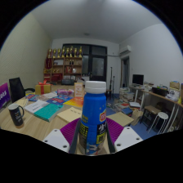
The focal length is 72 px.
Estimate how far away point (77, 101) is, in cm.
53.9
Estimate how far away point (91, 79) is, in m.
3.504
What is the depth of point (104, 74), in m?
3.587
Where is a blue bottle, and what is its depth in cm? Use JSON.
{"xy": [94, 117], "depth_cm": 10.6}
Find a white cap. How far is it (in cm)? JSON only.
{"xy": [95, 86], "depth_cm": 11.0}
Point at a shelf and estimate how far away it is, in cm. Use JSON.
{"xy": [65, 62], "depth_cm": 294.2}
